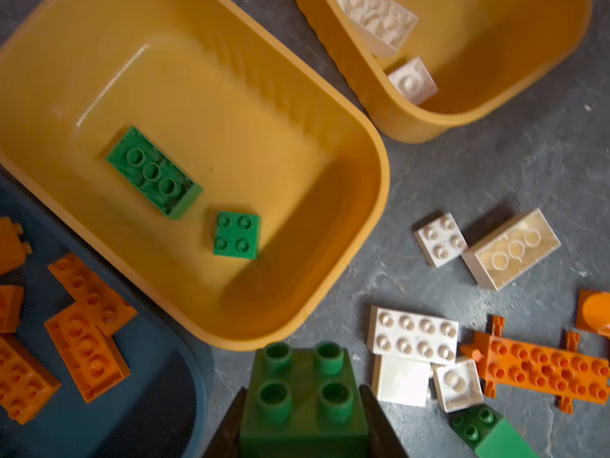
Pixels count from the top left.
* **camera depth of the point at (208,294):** 8.7 inches.
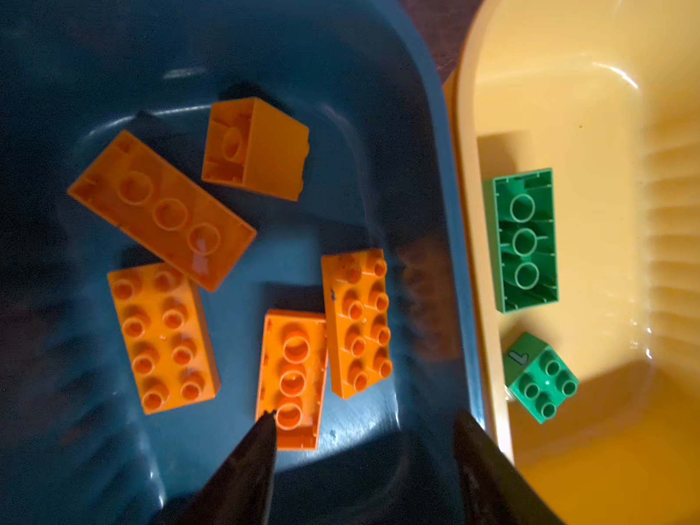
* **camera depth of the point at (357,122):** 5.4 inches.
